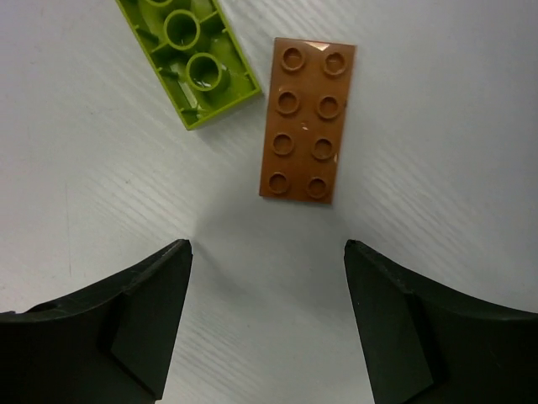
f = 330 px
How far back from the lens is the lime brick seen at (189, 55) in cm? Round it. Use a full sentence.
The lime brick seen at (189, 55) appears at a camera distance of 13 centimetres.

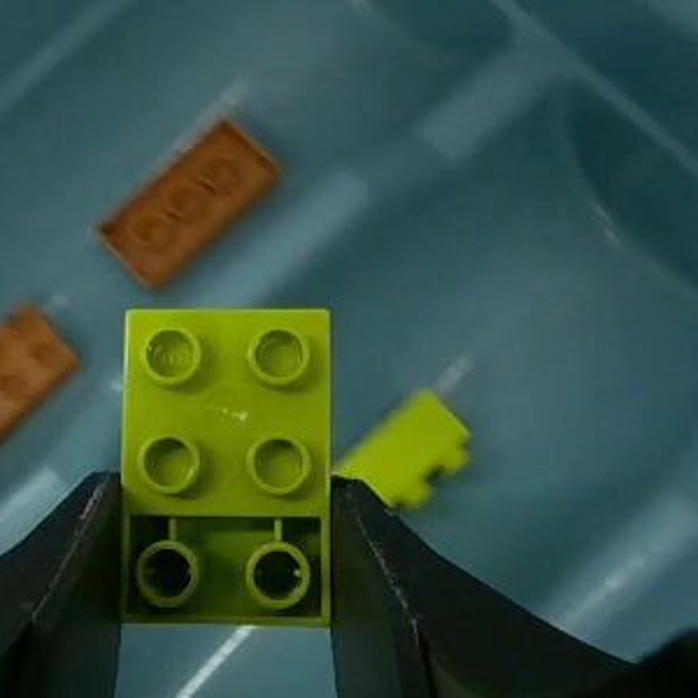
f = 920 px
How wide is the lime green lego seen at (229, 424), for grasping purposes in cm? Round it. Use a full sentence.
From the image, the width of the lime green lego seen at (229, 424) is estimated at 3 centimetres.

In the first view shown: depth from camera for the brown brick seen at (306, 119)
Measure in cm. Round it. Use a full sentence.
The depth of the brown brick seen at (306, 119) is 13 centimetres.

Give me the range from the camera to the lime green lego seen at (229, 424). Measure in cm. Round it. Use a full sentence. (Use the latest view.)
In camera coordinates, the lime green lego seen at (229, 424) has a depth of 14 centimetres.

